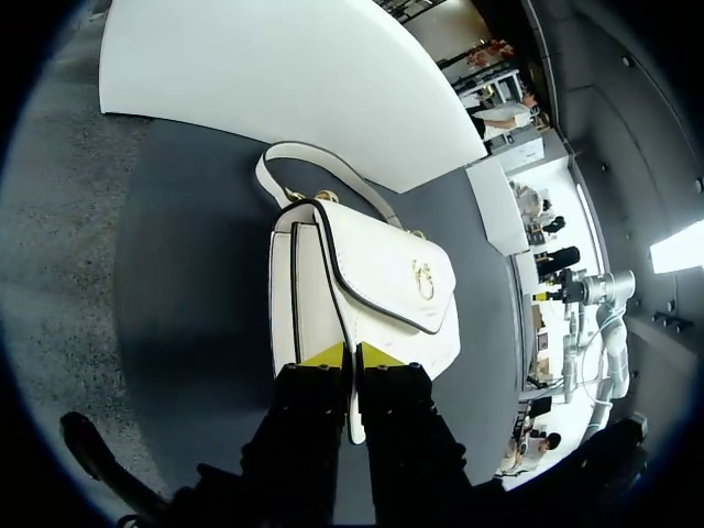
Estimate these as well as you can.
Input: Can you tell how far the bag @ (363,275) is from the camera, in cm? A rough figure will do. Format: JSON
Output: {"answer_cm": 12}
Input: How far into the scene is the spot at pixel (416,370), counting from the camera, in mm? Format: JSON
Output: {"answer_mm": 84}
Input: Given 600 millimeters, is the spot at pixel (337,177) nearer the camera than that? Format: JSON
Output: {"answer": true}
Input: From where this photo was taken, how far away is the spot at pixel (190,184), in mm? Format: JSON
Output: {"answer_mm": 136}
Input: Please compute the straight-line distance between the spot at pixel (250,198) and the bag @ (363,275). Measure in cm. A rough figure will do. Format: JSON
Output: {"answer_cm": 12}
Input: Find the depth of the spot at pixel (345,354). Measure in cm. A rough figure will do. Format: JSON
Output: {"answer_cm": 10}
